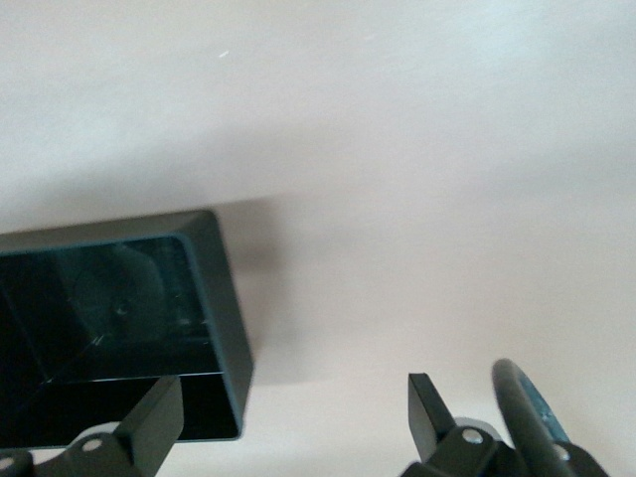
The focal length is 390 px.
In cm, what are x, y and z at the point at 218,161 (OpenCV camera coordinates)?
(-10.8, -8.3, 40.6)

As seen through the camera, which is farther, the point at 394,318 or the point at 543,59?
the point at 394,318

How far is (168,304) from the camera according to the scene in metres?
0.45

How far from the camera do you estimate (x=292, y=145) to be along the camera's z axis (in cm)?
39.4

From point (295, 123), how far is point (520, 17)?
223 mm

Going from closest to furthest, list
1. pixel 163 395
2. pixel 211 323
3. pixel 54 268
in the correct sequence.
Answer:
1. pixel 163 395
2. pixel 211 323
3. pixel 54 268

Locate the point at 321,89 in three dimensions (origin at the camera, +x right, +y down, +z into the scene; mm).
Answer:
(1, -146, 372)

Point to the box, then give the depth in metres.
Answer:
(224, 299), 0.398 metres

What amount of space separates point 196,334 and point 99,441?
14.73 inches

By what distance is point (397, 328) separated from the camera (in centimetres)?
46.6

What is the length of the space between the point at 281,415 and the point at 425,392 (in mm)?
454

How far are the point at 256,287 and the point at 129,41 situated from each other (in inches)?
11.27

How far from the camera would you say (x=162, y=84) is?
0.38 m

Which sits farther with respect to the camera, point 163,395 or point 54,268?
point 54,268

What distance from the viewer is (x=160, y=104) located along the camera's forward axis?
38.8 cm

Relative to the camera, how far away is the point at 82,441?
103 millimetres

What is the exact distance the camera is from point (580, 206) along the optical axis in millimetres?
395

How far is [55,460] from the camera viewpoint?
10.4cm
